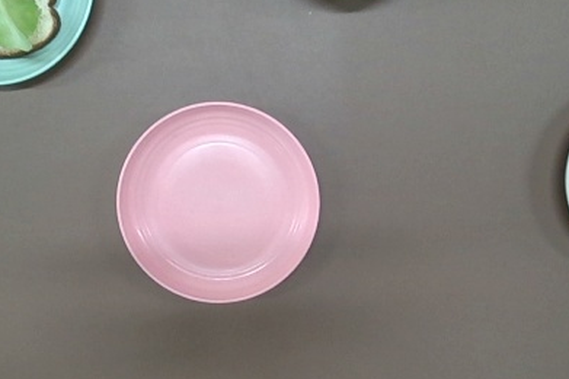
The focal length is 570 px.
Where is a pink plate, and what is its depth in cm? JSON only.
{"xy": [217, 201], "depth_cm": 57.2}
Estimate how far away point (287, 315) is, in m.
0.59
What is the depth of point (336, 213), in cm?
57.7
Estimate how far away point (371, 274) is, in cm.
58.6
